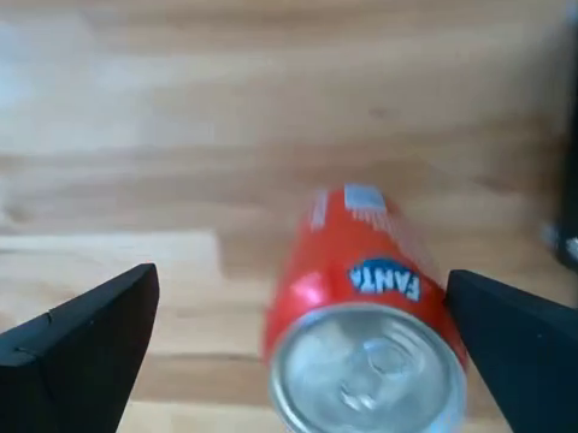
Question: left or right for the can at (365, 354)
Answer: Right

